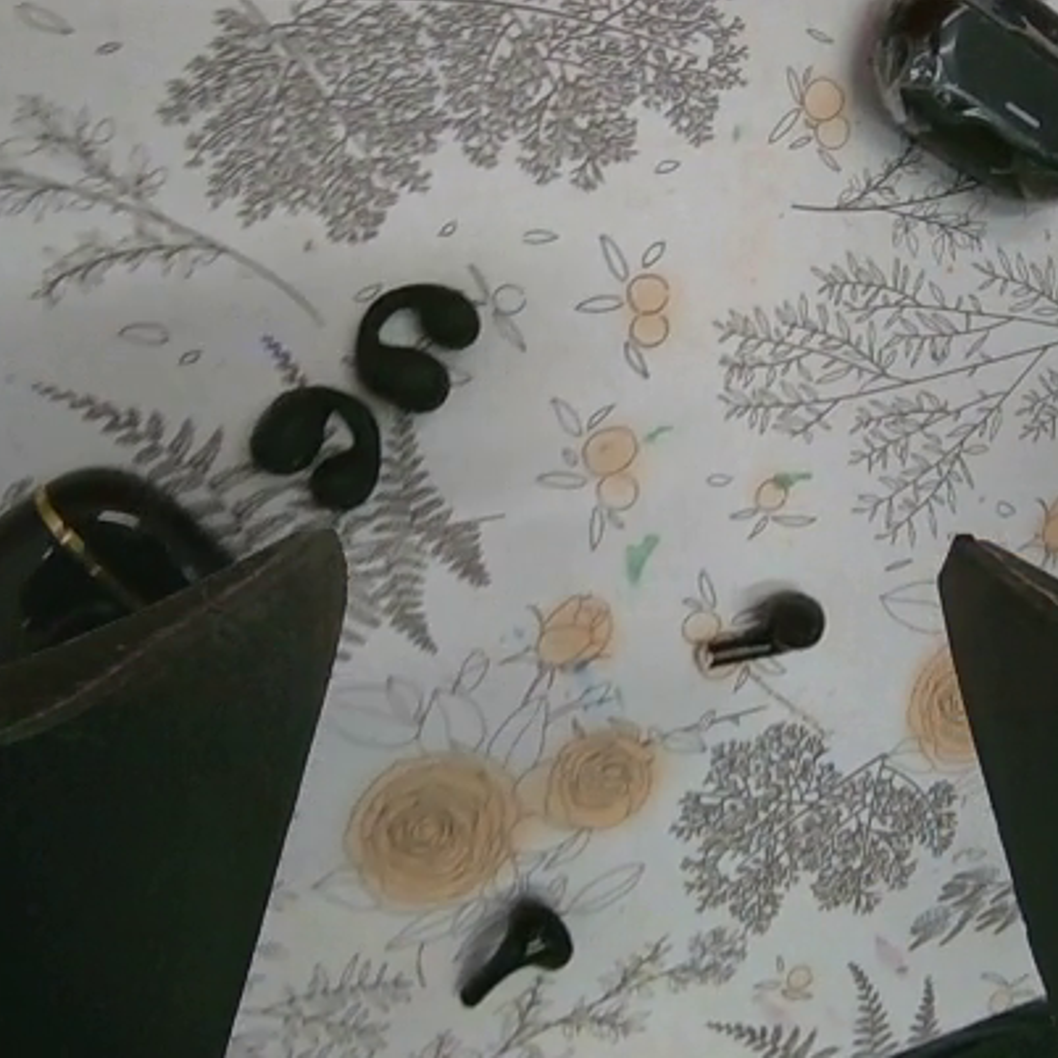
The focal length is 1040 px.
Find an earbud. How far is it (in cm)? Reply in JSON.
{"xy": [401, 375], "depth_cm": 20.9}
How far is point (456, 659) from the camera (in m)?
0.236
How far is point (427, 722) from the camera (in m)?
0.236
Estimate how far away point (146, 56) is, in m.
0.194
